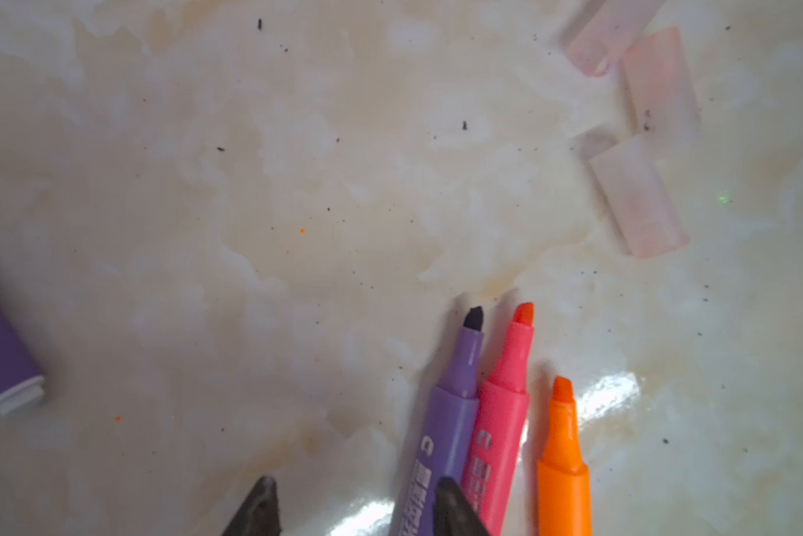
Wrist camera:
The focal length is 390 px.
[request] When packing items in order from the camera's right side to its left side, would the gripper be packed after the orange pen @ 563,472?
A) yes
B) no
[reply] A
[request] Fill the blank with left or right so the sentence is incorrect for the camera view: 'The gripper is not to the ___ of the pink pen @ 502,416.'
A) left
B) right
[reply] A
